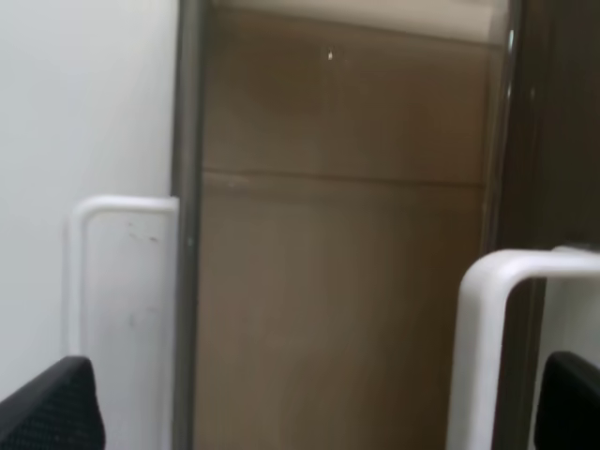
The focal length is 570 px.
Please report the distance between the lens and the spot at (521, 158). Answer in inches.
11.4 in or so.
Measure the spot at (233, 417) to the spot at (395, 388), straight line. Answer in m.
It's about 0.082 m.
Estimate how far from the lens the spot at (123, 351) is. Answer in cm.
About 25.6 cm from the camera.
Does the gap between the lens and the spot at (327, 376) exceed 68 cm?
No.
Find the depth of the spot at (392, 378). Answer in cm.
About 29.0 cm.
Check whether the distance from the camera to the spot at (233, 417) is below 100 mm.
No.
